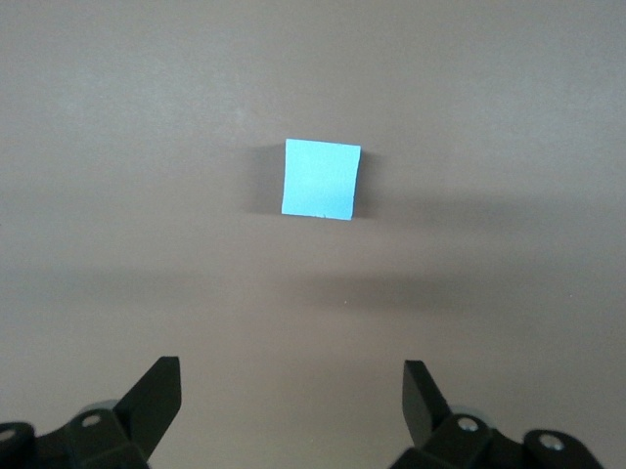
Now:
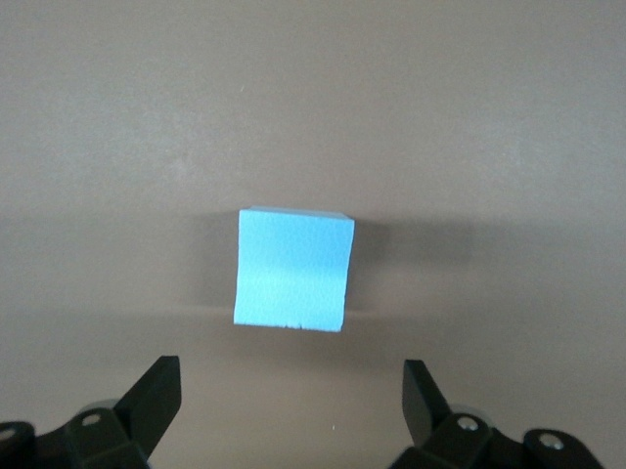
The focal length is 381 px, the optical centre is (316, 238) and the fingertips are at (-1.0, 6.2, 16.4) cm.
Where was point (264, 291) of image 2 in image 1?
[301, 192]
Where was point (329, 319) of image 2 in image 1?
[343, 211]
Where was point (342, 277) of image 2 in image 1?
[352, 183]
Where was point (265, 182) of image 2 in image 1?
[299, 123]
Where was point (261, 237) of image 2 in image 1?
[300, 157]
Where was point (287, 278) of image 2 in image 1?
[316, 184]
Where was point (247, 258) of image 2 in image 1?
[291, 170]
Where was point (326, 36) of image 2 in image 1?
[344, 16]
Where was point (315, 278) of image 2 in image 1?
[334, 185]
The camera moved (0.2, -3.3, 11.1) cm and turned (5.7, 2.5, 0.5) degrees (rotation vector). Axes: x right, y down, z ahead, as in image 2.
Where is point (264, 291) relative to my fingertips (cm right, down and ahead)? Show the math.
Match in image 1: (301, 192)
Lens distortion: small
With the camera's turn undone = (301, 192) rotated by (-5.7, -2.5, -0.5) degrees = (284, 230)
Disparity in y = 230 - 291 = -61 px
Pixels from centre = 230 - 238 = -8 px
Depth = (focal length · move down - pixels from centre · move ahead) / disparity = (381 · (-3.3) - (-8) · 11.1) / (-61) = (-1257.3 - (-88.8)) / (-61) = -1168.5 / (-61) = 19.2 cm
Right of the camera = (x - centre x) · depth / focal length = (264 - 316) · 19.2 / 381 = -2.6 cm
Down from the camera = (y - centre y) · depth / focal length = (291 - 238) · 19.2 / 381 = 2.7 cm
From the fingertips = (right, down, depth) - fingertips = (-2.6, 2.7, 19.2) - (-1.0, 6.2, 16.4) = (-1.6, -3.5, 2.8) cm
Between the fingers? no
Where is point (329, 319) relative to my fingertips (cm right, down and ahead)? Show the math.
Match in image 1: (343, 211)
Lens distortion: small
With the camera's turn undone = (343, 211) rotated by (-5.7, -2.5, -0.5) degrees = (326, 249)
Disparity in y = 249 - 319 = -70 px
Pixels from centre = 249 - 238 = 11 px
Depth = (focal length · move down - pixels from centre · move ahead) / disparity = (381 · (-3.3) - 11 · 11.1) / (-70) = (-1257.3 - 122.1) / (-70) = -1379.4 / (-70) = 19.7 cm
Right of the camera = (x - centre x) · depth / focal length = (329 - 316) · 19.7 / 381 = 0.7 cm
Down from the camera = (y - centre y) · depth / focal length = (319 - 238) · 19.7 / 381 = 4.2 cm
From the fingertips = (right, down, depth) - fingertips = (0.7, 4.2, 19.7) - (-1.0, 6.2, 16.4) = (1.7, -2.0, 3.3) cm
Between the fingers? no
